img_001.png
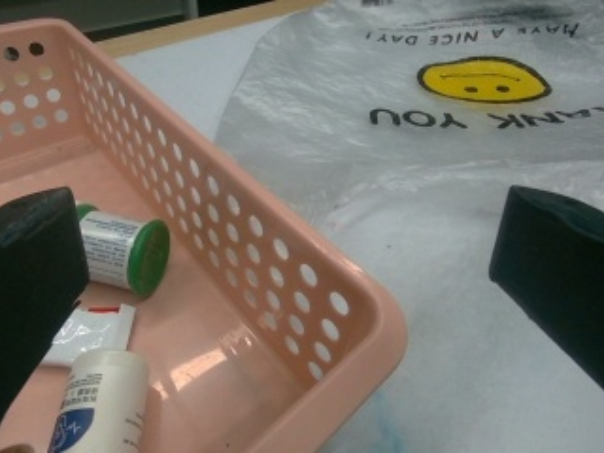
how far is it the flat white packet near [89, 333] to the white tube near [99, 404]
roughly 0.050 m
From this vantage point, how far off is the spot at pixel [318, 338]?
It's about 0.158 m away.
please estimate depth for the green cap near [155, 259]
Estimated at 0.204 m.
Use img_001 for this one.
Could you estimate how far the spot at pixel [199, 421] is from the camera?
Close to 0.170 m.
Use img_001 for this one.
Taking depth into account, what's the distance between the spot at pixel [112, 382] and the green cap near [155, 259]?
Around 0.070 m, point to point.
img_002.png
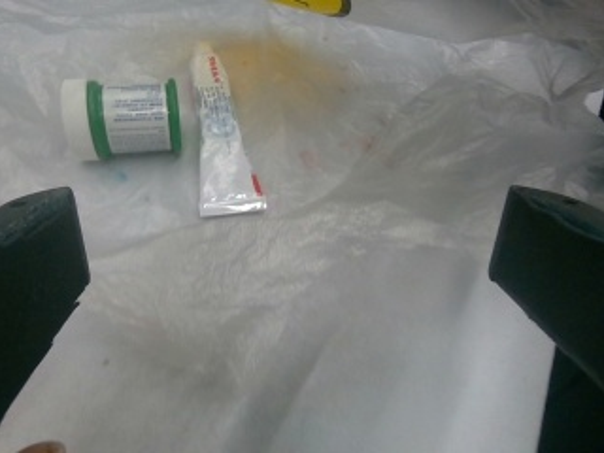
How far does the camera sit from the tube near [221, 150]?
Approximately 0.225 m.
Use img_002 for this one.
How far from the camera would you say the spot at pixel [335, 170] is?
Looks like 0.238 m.
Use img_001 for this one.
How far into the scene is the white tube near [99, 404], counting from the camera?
That's 0.141 m.
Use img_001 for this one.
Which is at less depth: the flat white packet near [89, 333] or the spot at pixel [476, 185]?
Closer: the flat white packet near [89, 333]
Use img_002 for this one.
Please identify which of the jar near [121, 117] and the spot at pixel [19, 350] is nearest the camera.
That would be the spot at pixel [19, 350].
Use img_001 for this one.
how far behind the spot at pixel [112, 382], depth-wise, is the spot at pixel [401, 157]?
My estimate is 0.165 m.
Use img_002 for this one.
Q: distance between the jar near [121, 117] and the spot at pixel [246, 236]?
Best guess: 0.087 m.
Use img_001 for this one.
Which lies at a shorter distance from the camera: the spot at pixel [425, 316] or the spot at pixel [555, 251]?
It's the spot at pixel [555, 251].
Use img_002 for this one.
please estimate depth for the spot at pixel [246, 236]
It's roughly 0.202 m from the lens.
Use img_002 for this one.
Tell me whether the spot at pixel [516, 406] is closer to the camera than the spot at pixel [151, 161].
Yes.
